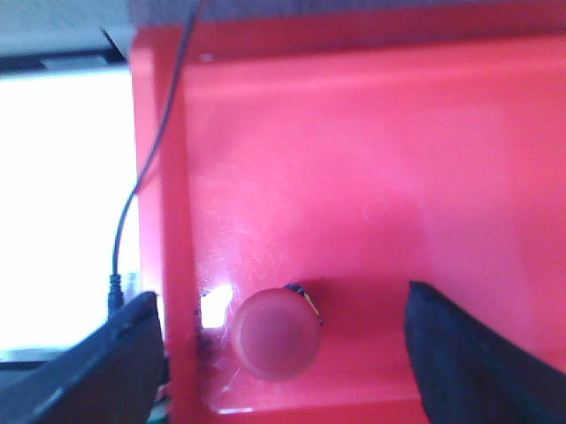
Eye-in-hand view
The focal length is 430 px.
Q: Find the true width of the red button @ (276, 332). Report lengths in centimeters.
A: 3.8 centimeters.
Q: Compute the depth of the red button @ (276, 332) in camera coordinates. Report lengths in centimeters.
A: 18.3 centimeters.
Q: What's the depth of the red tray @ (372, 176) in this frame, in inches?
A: 10.7 inches.
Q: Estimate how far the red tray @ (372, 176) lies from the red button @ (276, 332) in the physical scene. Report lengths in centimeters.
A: 12.8 centimeters.
